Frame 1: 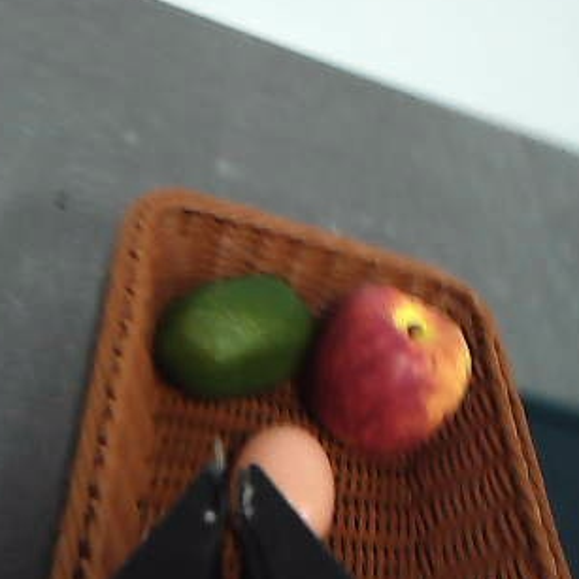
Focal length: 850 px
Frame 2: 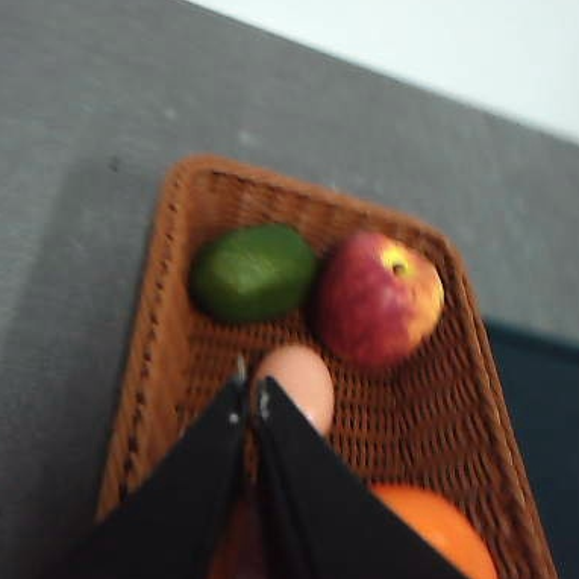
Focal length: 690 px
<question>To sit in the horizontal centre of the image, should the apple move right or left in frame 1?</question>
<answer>left</answer>
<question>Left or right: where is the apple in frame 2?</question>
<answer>right</answer>
